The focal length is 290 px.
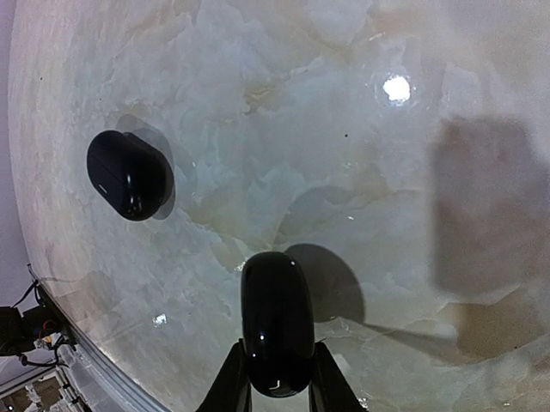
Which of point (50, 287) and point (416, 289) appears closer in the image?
point (416, 289)

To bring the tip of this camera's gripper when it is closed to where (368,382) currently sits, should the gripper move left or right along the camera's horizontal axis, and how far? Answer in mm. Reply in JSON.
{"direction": "right", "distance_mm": 39}

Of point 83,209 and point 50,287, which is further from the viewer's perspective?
point 50,287

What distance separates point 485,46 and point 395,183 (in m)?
0.05

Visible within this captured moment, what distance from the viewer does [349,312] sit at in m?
0.11

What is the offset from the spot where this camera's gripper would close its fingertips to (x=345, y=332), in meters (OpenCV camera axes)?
(0.027, -0.001, 0.016)

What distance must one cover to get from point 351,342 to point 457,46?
11.3 centimetres

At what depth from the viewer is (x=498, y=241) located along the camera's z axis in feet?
0.24

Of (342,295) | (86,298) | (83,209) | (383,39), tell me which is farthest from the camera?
(86,298)

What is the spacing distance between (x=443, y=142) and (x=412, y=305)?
0.06 m

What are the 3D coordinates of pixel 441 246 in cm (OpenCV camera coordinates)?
(5.3, 1.3, 8.3)

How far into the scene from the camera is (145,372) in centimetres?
23.4

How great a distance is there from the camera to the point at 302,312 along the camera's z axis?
78mm

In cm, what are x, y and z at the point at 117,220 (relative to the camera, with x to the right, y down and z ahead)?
(-11.2, 1.1, 18.6)

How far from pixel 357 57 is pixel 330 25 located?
0.051ft

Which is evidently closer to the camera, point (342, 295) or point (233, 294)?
point (342, 295)

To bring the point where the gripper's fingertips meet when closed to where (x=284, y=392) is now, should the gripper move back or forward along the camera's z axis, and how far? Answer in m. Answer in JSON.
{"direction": "back", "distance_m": 0.018}

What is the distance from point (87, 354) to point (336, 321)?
472 mm

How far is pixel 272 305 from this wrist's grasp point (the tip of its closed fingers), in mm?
30

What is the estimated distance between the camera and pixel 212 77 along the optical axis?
11.7 centimetres

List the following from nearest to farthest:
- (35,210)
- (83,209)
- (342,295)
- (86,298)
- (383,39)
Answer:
(383,39)
(342,295)
(83,209)
(86,298)
(35,210)

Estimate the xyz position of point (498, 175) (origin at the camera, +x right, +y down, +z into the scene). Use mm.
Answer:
(66, -9, 70)

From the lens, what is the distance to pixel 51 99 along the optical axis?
0.23 m

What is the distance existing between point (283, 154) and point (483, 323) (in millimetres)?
96

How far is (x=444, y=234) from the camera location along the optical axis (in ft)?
0.27

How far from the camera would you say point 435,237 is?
8.4 centimetres

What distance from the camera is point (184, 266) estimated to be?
153mm
